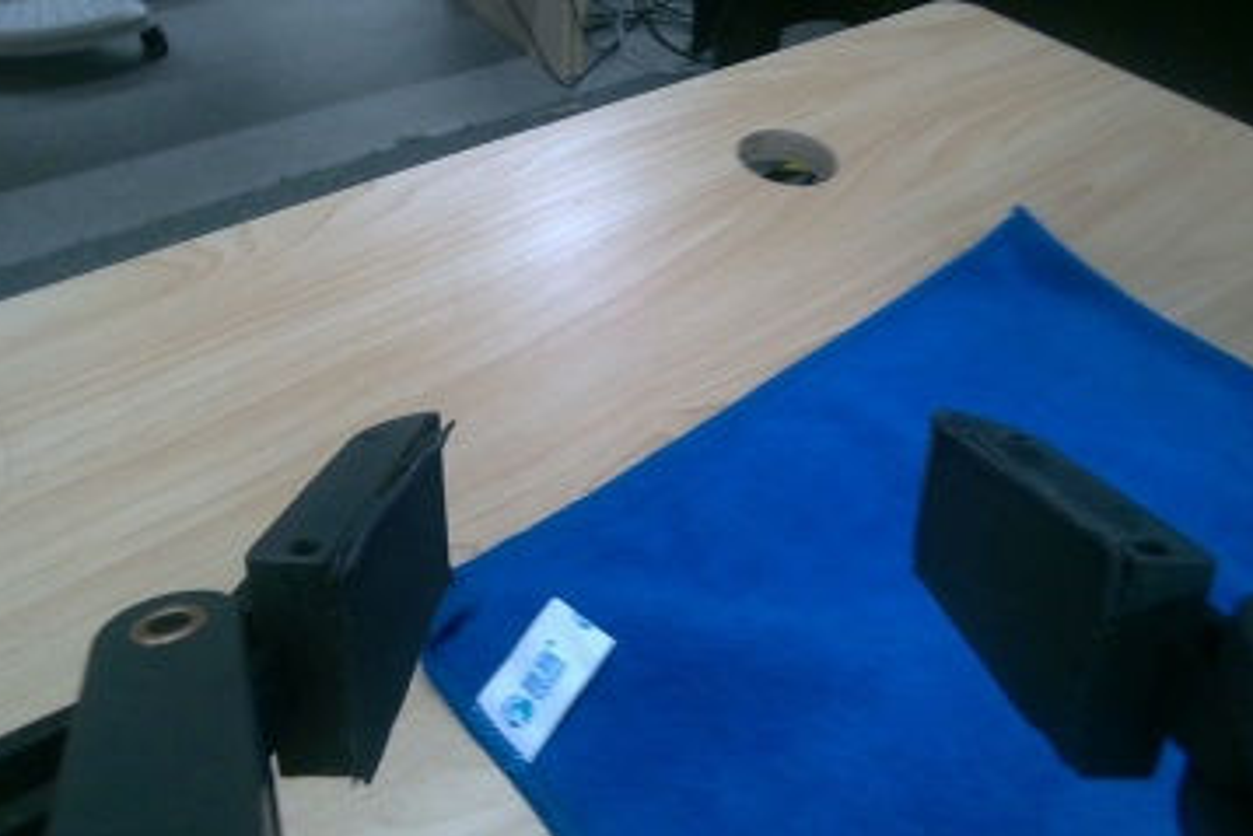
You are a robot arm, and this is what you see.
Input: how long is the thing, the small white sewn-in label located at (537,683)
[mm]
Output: 36 mm.
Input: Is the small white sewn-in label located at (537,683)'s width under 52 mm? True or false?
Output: True.
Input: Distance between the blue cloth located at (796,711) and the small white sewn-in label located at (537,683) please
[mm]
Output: 67 mm.
